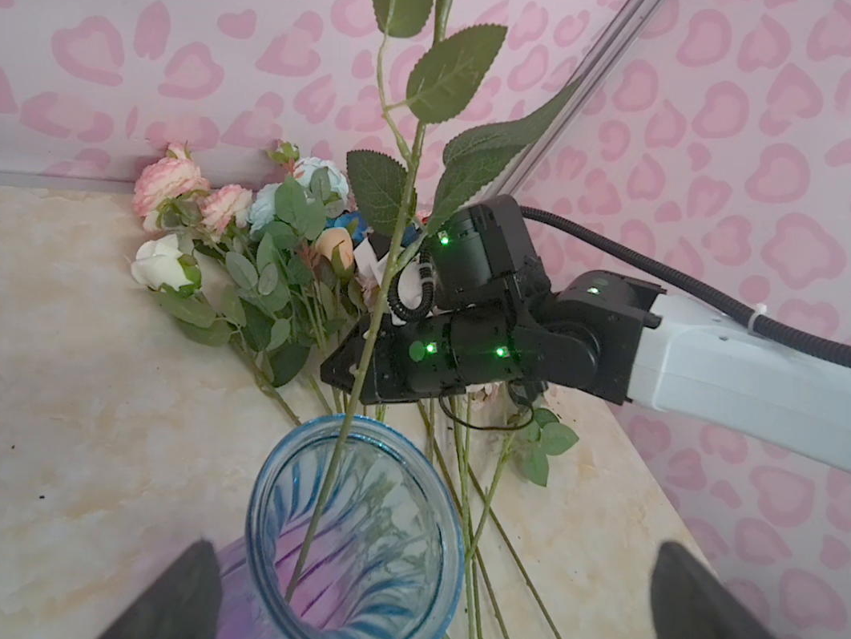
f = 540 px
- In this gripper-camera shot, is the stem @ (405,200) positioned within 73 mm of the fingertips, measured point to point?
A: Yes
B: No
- B
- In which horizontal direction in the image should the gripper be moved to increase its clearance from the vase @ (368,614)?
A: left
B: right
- B
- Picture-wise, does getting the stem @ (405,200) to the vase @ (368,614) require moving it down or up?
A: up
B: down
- B
